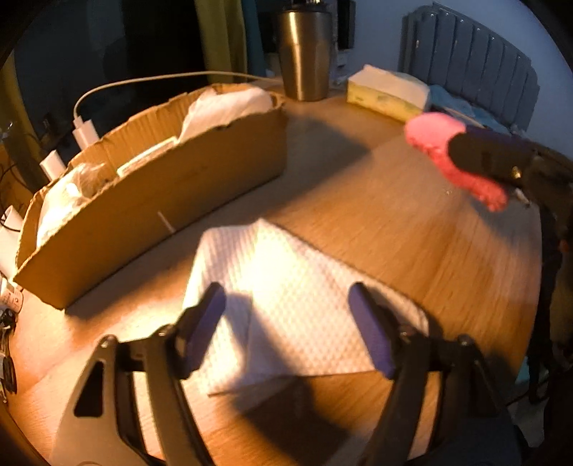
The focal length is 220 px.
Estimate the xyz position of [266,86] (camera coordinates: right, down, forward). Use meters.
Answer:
(-0.036, -0.295, 0.374)

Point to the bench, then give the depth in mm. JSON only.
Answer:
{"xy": [376, 222], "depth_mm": 156}

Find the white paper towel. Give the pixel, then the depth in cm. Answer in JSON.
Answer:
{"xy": [287, 287], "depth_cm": 12.5}

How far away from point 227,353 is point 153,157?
11.6 cm

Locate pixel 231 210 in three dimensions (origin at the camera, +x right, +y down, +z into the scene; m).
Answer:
(-0.042, -0.017, 0.171)

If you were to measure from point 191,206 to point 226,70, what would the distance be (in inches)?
31.89

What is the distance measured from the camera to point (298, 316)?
4.51 inches

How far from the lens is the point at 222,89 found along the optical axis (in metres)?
0.202

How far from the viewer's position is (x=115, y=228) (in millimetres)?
113

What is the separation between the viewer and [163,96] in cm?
59.2

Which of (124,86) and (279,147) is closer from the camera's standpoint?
(279,147)

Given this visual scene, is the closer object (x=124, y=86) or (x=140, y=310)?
(x=140, y=310)

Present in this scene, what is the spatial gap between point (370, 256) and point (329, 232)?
0.034 metres

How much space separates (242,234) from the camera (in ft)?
0.478

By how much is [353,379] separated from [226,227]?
0.409 ft

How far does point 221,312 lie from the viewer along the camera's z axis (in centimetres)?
10.9

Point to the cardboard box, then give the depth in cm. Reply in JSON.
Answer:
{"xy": [172, 194], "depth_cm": 12.9}

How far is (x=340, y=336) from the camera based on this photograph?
0.350ft

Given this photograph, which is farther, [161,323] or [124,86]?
[124,86]

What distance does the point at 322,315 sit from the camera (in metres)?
0.114
